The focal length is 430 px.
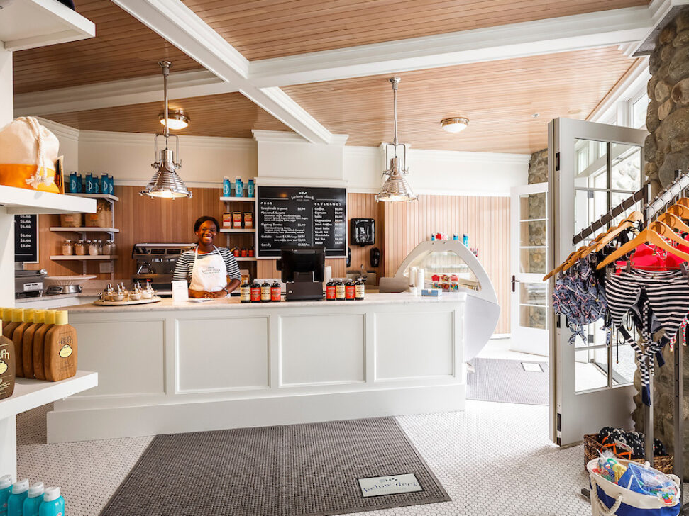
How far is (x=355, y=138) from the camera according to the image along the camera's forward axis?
5.65m

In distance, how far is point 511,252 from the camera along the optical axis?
5.95 meters

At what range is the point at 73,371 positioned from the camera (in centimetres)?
127

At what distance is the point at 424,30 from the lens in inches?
117

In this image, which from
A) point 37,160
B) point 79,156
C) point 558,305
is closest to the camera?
point 37,160

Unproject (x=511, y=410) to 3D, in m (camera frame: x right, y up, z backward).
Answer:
(1.39, -1.27, -3.54)

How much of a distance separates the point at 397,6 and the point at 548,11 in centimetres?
98

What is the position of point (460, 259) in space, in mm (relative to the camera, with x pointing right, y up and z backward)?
(1260, -20, -4658)

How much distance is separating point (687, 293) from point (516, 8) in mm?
2029

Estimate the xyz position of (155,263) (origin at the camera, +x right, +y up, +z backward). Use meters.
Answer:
(-2.27, -0.06, -5.25)

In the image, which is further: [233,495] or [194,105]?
[194,105]

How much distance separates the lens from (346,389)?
339 centimetres

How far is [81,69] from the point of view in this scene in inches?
143

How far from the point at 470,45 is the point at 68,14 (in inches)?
99.4

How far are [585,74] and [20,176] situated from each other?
13.3ft

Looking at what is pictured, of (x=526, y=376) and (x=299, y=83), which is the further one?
(x=526, y=376)

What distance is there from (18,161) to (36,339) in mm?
483

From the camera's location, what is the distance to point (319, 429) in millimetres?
3187

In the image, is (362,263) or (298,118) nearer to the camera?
(298,118)

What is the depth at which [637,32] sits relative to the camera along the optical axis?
2.71m

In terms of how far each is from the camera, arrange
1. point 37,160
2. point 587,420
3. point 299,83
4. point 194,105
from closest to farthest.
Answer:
point 37,160
point 587,420
point 299,83
point 194,105

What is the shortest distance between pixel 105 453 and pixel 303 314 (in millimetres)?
1579

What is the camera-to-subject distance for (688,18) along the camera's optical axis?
2396mm
